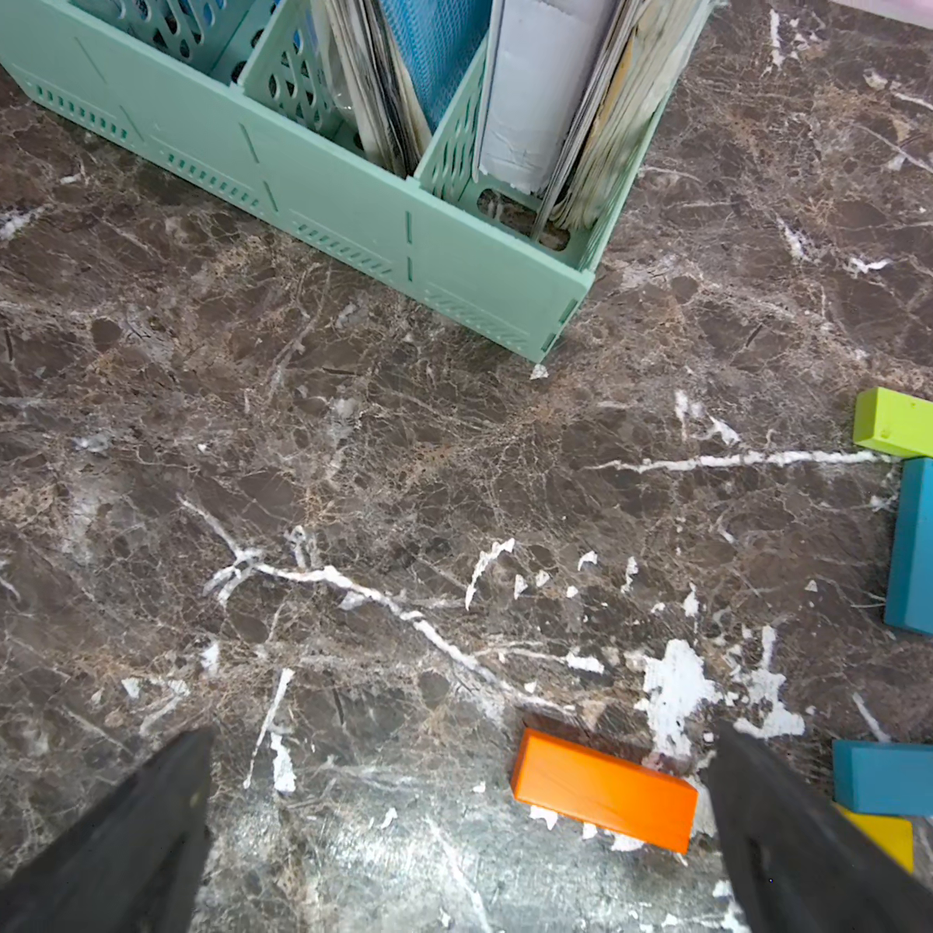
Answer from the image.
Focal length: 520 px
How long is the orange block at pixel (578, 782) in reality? It's 9.1 cm long.
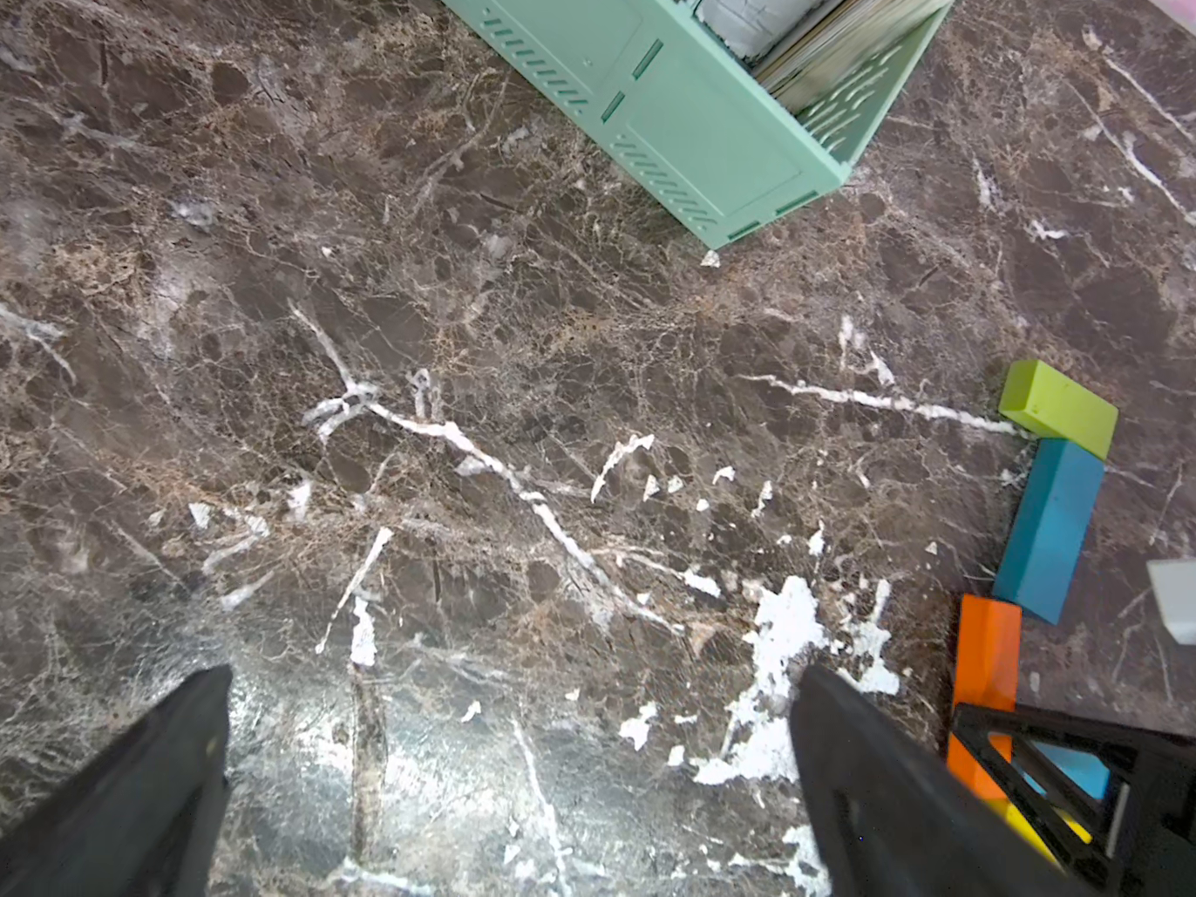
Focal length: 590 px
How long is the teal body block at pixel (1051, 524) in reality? It's 8.9 cm long.
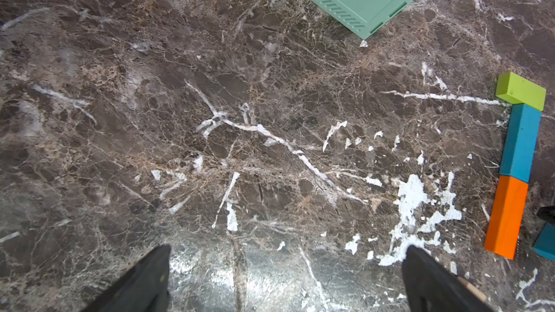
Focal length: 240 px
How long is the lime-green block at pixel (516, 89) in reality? It's 6.4 cm long.
